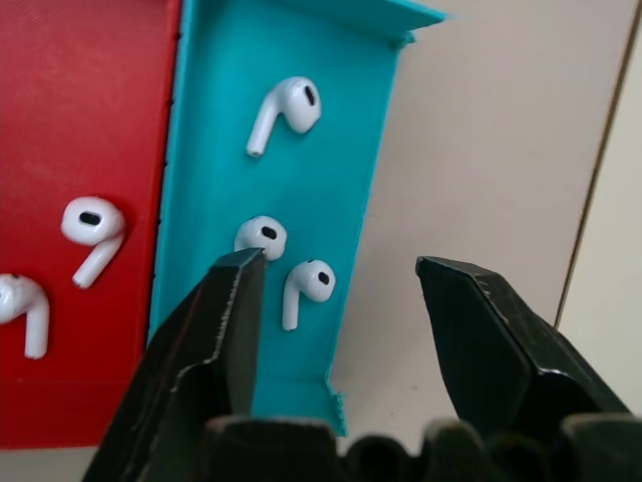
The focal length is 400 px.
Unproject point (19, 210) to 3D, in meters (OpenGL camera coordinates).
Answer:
(-0.091, 0.009, -0.120)

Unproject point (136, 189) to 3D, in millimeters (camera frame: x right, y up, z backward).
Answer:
(-58, 17, -128)

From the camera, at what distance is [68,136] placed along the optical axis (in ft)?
0.392

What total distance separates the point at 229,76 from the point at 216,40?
11mm

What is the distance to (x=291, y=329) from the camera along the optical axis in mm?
152

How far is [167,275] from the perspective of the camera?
0.132 m

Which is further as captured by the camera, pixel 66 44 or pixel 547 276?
pixel 547 276

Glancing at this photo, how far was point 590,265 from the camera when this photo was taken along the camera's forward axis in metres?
0.196

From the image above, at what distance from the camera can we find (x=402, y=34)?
13.2 centimetres

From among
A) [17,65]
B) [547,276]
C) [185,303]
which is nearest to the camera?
[185,303]

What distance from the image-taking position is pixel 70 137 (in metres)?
0.119

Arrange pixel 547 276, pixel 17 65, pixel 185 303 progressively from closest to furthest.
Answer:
pixel 185 303 < pixel 17 65 < pixel 547 276

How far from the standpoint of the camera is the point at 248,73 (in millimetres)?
129

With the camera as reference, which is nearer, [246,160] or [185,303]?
[185,303]

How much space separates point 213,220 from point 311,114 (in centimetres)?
4.9

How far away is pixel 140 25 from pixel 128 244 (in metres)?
0.068

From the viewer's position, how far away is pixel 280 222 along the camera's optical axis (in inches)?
5.69

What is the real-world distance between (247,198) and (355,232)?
4.3 centimetres

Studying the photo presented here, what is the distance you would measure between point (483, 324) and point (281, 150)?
0.092m

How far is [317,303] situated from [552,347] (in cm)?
10.0

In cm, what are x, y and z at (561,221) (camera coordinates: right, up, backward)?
(11.5, 0.9, -18.4)

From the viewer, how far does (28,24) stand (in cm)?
11.0

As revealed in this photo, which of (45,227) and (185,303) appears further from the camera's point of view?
(45,227)
